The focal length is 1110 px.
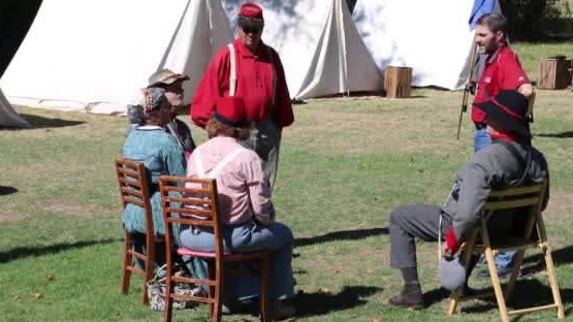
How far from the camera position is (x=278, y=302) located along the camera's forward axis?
6.54 metres

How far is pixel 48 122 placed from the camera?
16720mm

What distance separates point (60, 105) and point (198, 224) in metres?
12.7

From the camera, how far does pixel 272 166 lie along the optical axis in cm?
807

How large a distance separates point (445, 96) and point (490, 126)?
47.4 feet

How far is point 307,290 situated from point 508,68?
2.10m

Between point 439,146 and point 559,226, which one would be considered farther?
point 439,146

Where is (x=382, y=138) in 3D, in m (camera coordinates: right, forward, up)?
(1.30, 15.07, 0.30)

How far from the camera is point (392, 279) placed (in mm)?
7660

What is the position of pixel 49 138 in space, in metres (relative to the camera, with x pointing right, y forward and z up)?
(-3.20, 15.02, 0.30)

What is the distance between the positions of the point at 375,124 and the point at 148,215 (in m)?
10.2

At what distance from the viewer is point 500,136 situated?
21.0ft

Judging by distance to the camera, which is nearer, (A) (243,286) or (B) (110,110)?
(A) (243,286)

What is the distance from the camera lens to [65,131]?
51.5 feet

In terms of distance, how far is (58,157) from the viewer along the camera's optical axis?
44.1 feet

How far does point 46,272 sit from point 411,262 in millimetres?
2695

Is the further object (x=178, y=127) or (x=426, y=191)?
(x=426, y=191)

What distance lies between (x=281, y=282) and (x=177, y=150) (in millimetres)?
1076

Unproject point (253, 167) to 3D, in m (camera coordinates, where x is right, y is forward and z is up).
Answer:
(-0.19, 6.27, -0.04)

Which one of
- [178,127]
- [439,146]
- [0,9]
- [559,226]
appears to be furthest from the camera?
[0,9]

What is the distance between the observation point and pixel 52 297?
722 cm

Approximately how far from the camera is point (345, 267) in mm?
8016

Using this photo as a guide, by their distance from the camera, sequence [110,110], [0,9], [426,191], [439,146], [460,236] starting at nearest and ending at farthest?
[460,236]
[426,191]
[439,146]
[110,110]
[0,9]
